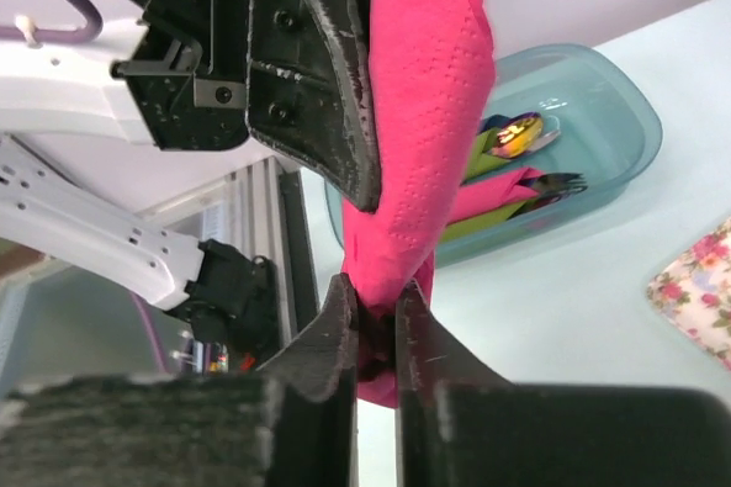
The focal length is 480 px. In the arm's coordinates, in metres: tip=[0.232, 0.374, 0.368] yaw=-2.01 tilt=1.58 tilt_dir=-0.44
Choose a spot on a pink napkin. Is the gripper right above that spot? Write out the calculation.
Pink napkin: at (432, 43)
Where the gripper would land: (380, 286)
Gap right in the image ≈ 0.033 m
Gap up in the image ≈ 0.002 m
Image right, in the arm's axes = (cos(yaw), sin(yaw)) = (cos(-2.01), sin(-2.01)) = (-0.425, -0.905)
Image up, in the arm's axes = (-sin(yaw), cos(yaw)) = (0.905, -0.425)
Move = gap right × image right + gap up × image up = 0.033 × (-0.425, -0.905) + 0.002 × (0.905, -0.425) = (-0.012, -0.031) m
New position = tip + move = (0.232, 0.374) + (-0.012, -0.031) = (0.220, 0.343) m
Distance to move = √((-0.012)² + (-0.031)²) = 0.033 m
Lined up (within 0.02 m)? 0.033 ≥ 0.02, so no
